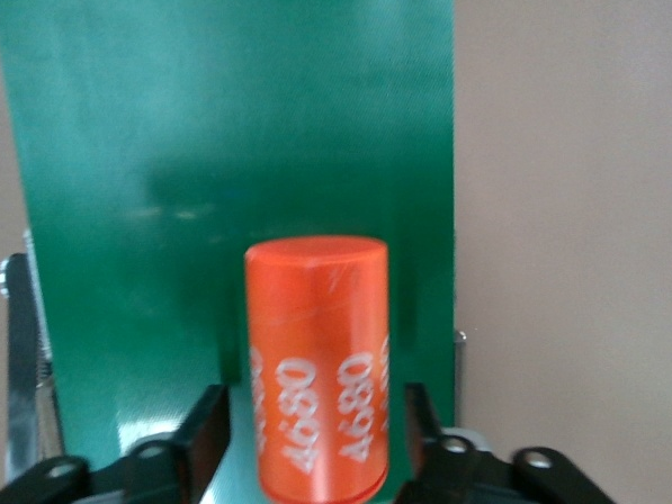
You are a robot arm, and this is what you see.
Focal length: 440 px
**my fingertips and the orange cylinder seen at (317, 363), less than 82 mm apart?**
yes

